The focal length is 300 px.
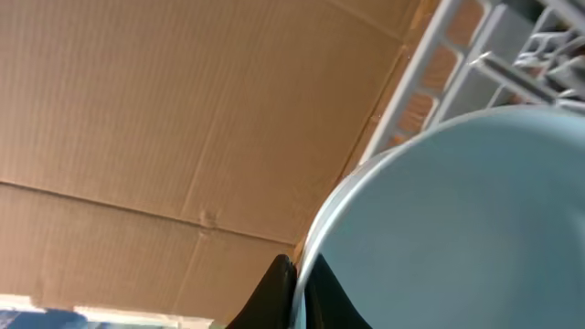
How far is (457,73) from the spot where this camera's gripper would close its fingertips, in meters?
0.228

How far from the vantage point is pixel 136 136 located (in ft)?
1.316

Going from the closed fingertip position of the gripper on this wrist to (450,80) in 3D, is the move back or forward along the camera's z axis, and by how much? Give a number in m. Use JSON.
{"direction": "forward", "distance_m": 0.150}

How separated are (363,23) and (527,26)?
212 millimetres

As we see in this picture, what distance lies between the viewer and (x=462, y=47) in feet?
0.785

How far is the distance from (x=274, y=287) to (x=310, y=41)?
0.389m

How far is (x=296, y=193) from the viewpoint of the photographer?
0.493m

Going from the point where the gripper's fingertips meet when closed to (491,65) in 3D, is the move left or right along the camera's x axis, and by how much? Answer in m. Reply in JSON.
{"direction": "right", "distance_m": 0.129}

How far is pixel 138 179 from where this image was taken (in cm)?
42.5

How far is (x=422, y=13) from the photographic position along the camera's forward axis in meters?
0.416

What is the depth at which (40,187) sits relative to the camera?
399 mm

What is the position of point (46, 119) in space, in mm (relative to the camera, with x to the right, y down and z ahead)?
(-312, -57, 368)

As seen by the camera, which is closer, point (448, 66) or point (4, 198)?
point (448, 66)

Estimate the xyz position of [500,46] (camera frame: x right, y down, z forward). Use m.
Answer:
(0.169, -0.098, 0.241)

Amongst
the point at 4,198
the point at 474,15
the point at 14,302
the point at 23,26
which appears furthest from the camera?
the point at 14,302

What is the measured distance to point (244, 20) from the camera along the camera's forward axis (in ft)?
1.233

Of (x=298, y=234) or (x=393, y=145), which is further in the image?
(x=298, y=234)

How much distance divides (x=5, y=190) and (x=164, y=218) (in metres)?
0.201

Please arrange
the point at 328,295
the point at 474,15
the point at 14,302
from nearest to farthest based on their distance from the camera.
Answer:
1. the point at 328,295
2. the point at 474,15
3. the point at 14,302

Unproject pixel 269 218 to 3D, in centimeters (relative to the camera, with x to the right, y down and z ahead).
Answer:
(-4.3, 9.1, 50.1)

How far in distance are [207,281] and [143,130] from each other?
0.942 ft

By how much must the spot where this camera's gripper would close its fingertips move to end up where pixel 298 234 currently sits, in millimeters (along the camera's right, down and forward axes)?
(8, 90, 433)

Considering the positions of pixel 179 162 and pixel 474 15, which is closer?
pixel 474 15

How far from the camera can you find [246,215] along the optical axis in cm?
48.9

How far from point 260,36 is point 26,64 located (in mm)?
276

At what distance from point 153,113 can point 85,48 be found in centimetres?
10.2

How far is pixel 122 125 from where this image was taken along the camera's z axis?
391mm
